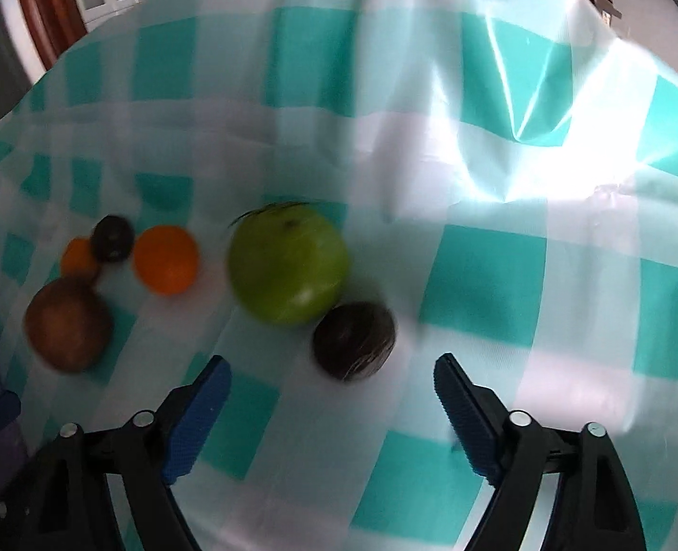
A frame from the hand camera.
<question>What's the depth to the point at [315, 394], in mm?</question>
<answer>around 139 mm</answer>
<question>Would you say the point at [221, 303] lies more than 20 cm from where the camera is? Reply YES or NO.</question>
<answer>NO</answer>
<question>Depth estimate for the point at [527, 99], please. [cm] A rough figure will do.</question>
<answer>around 9 cm</answer>
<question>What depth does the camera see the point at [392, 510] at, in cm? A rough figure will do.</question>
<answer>around 11 cm</answer>
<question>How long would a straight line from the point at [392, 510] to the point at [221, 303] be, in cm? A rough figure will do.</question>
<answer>around 15 cm</answer>
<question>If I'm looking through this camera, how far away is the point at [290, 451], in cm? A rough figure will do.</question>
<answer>around 12 cm</answer>
